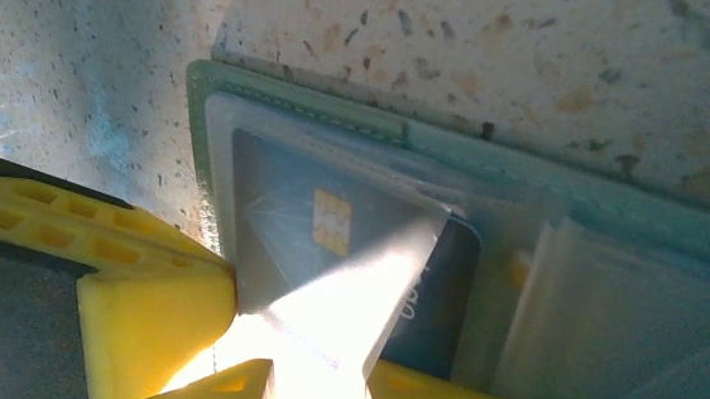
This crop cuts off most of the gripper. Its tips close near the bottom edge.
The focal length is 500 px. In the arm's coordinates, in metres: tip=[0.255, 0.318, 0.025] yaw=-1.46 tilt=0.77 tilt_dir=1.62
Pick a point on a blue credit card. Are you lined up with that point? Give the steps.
Blue credit card: pixel (307, 214)
Where the gripper would land if lowered straight down: (341, 363)
Error right in the image ≈ -0.008 m
Error up in the image ≈ 0.030 m
Image right, in the arm's axes = (cos(yaw), sin(yaw)) = (cos(-1.46), sin(-1.46)) = (0.111, -0.994)
Image up, in the arm's axes = (-sin(yaw), cos(yaw)) = (0.994, 0.111)
Move = error right · image right + error up · image up = -0.008 · (0.111, -0.994) + 0.030 · (0.994, 0.111) = (0.029, 0.011) m
New position = tip + move = (0.255, 0.318) + (0.029, 0.011) = (0.284, 0.329) m
Distance to move = √(0.029² + 0.011²) = 0.031 m
Lined up (within 0.02 m)? 0.031 ≥ 0.02, so no
